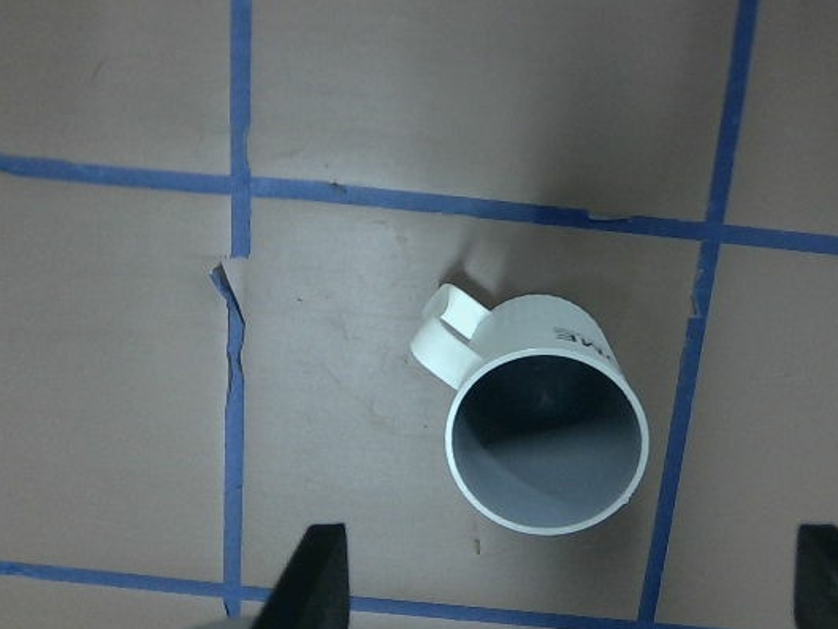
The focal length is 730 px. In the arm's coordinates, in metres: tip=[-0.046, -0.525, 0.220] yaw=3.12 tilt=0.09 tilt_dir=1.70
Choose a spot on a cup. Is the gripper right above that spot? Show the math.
Cup: pixel (545, 426)
Spot straight below the gripper: (537, 350)
Offset right in the image ≈ 0.007 m
Offset up in the image ≈ -0.067 m
Image right, in the arm's axes = (cos(yaw), sin(yaw)) = (cos(3.12), sin(3.12)) = (-1.000, 0.022)
Image up, in the arm's axes = (-sin(yaw), cos(yaw)) = (-0.022, -1.000)
Move = offset right × image right + offset up × image up = 0.007 × (-1.000, 0.022) + (-0.067) × (-0.022, -1.000) = (-0.006, 0.067) m
New position = tip + move = (-0.046, -0.525) + (-0.006, 0.067) = (-0.052, -0.458) m
Length of the move = √((-0.006)² + 0.067²) = 0.067 m
Lined up (within 0.02 m)? 0.067 ≥ 0.02, so no
